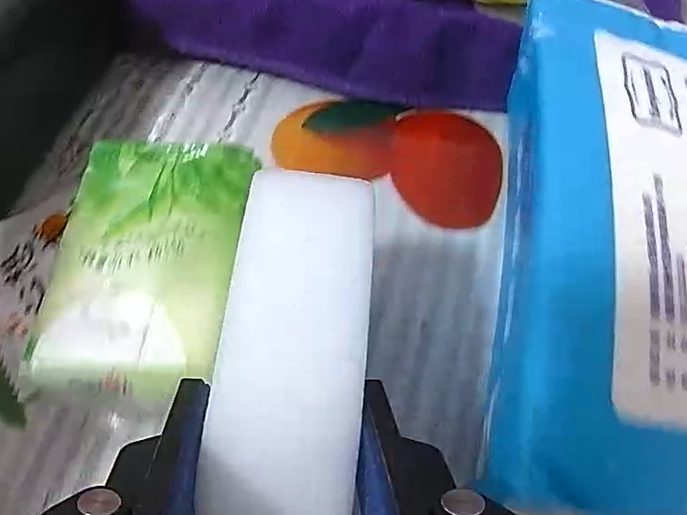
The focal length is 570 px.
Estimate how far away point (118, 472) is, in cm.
8.8
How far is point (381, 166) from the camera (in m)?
0.195
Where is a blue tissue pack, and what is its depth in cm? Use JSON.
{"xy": [658, 380], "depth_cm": 9.0}
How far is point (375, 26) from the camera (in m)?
0.188
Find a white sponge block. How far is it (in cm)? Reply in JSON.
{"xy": [281, 429], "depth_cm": 9.8}
